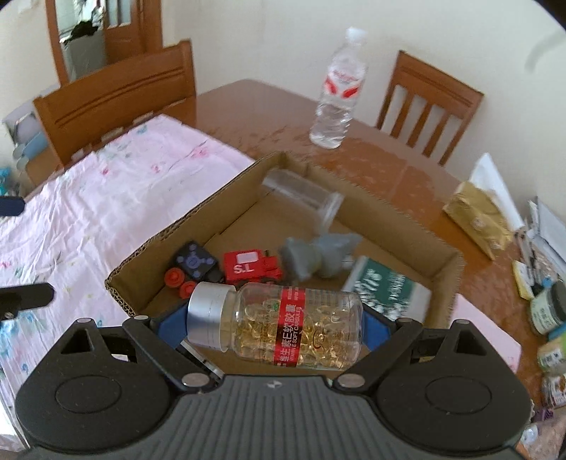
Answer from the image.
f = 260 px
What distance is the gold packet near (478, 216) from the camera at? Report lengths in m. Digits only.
0.333

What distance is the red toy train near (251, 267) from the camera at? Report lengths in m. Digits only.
0.236

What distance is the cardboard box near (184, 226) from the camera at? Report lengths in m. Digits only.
0.235

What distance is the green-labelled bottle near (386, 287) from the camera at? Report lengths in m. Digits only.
0.228

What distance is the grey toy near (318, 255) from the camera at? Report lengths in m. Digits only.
0.244

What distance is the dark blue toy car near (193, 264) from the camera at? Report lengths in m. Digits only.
0.234

